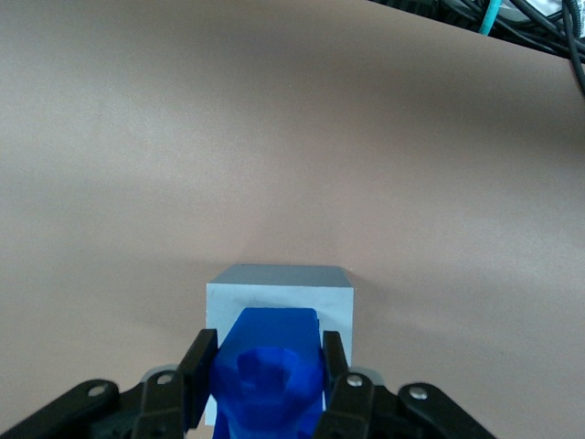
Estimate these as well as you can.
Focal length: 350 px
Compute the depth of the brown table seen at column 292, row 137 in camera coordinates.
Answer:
about 289 mm
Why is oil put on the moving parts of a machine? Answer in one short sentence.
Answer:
Oil reduces friction and wear between the parts.
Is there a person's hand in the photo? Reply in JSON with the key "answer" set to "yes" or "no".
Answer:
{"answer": "no"}
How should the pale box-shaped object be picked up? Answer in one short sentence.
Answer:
Grip it evenly on two opposite sides and lift it straight up.
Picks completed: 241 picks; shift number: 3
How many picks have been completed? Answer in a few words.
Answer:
241 picks
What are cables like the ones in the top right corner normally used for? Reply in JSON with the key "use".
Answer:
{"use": "carrying power or data between devices"}
